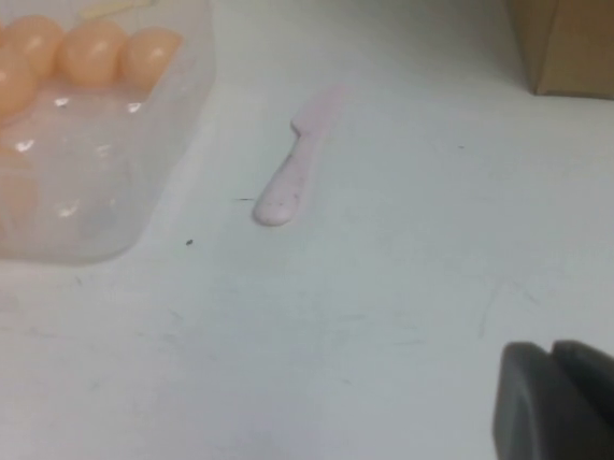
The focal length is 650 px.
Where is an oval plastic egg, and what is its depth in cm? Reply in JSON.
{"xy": [89, 48], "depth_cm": 44.7}
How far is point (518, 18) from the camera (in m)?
0.561
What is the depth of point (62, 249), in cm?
34.9
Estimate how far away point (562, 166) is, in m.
0.414
